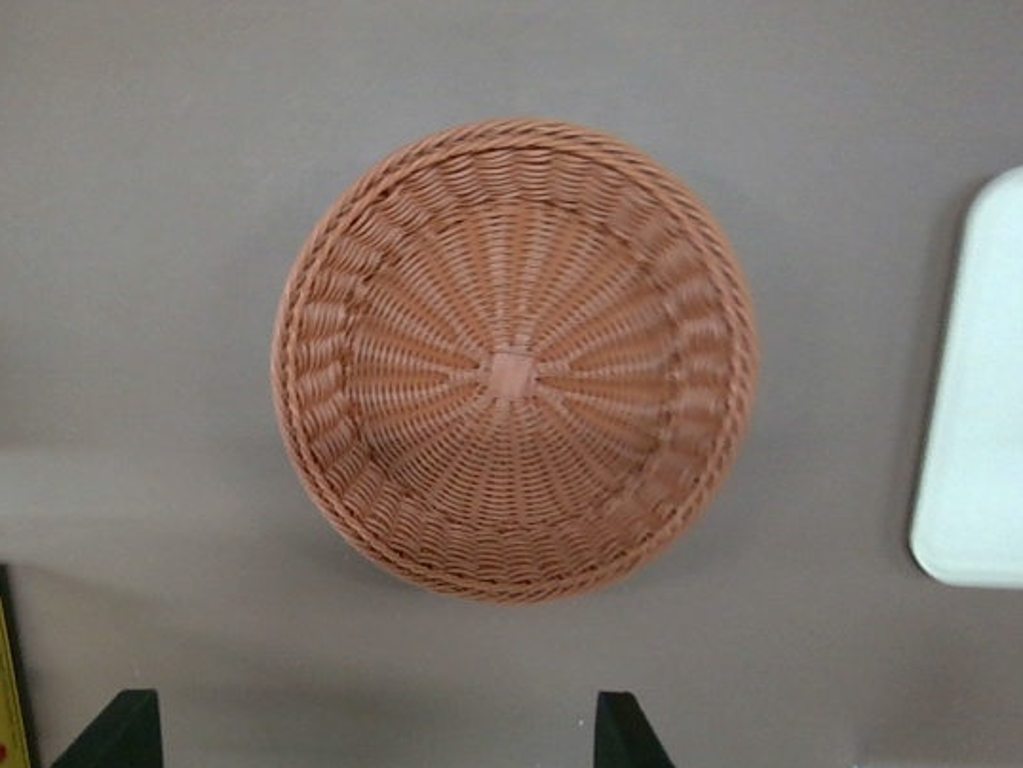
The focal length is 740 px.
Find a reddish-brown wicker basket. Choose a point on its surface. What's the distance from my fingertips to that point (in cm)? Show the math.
Where the fingertips would meet: pixel (383, 702), depth ≈ 16.3 cm
Reddish-brown wicker basket: pixel (516, 352), depth ≈ 48.6 cm
Ahead = object depth - fingertip depth = 48.6 - 16.3 = 32.3 cm
Right of the fingertips ≈ 6.3 cm
Down from the fingertips ≈ -12.7 cm
Straight-line distance = sqrt(ahead^2 + right^2 + down^2) = sqrt(32.3^2 + 6.3^2 + (-12.7)^2) = 35.3 cm
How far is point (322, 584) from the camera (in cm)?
54.7
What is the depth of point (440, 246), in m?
0.473
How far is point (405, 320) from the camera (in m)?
0.488
